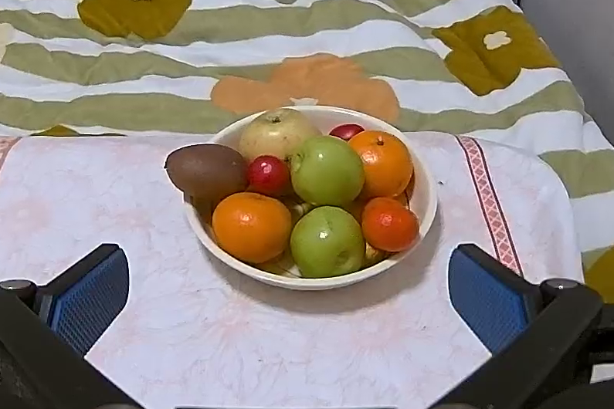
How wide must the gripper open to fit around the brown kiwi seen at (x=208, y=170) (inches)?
About 2.0 in

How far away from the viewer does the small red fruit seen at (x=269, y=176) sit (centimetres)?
About 42.1 cm

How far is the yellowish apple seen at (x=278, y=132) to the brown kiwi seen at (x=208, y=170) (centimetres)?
About 6.4 cm

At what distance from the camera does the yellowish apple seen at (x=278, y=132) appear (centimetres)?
About 45.2 cm

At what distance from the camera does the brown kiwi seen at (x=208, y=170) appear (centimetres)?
About 42.5 cm

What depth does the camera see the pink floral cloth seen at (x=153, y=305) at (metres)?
About 0.400 m

